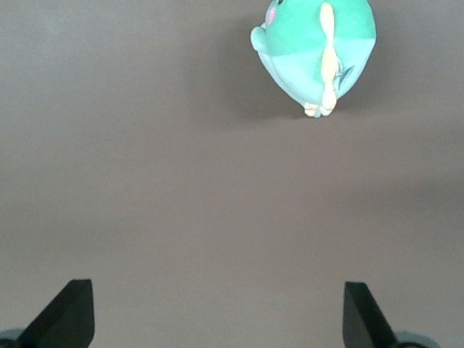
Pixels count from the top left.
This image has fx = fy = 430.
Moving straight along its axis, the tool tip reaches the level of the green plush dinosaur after 219 mm.
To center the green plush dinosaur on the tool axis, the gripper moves 73 mm right and 121 mm up.
